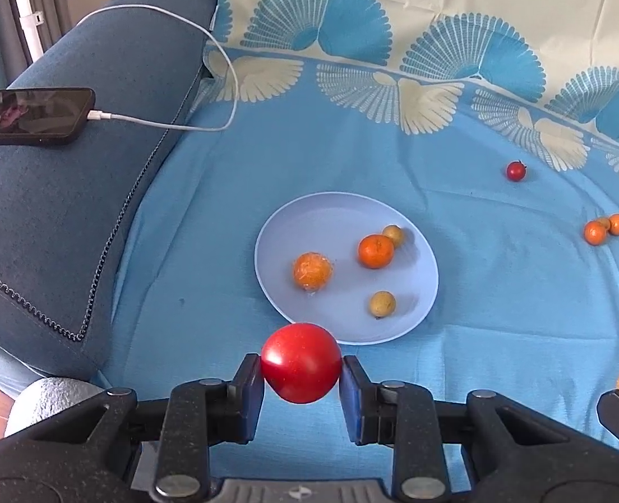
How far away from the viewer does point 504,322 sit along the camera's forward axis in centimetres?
43.0

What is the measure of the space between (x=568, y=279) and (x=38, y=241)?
0.60 metres

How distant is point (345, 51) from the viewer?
0.67 metres

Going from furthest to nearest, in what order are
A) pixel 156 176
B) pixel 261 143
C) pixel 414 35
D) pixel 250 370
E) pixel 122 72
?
pixel 414 35 → pixel 261 143 → pixel 156 176 → pixel 122 72 → pixel 250 370

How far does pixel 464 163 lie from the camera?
0.59 metres

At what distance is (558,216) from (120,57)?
0.64m

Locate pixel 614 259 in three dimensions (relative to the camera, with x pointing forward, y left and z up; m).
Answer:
(0.509, -0.463, -0.009)

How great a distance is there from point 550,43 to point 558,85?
3.44 inches

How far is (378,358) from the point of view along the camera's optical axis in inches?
15.32

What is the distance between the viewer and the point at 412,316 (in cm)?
40.6

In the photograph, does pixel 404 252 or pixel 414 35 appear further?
pixel 414 35

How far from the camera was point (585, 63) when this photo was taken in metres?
0.60

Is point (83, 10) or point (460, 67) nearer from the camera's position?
point (460, 67)

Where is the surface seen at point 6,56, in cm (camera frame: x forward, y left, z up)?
(64.0, 64.1, 42.2)

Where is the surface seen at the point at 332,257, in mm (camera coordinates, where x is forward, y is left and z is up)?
(453, -25, -7)

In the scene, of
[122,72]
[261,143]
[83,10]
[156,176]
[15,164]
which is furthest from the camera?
[83,10]

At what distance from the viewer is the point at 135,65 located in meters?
0.43

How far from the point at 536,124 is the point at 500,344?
1.558ft

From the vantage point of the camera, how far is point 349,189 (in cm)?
52.5

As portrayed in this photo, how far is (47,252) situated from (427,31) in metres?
0.67

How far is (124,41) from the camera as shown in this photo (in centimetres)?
43.8

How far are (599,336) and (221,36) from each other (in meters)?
0.72

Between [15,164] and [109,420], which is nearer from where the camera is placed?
[109,420]
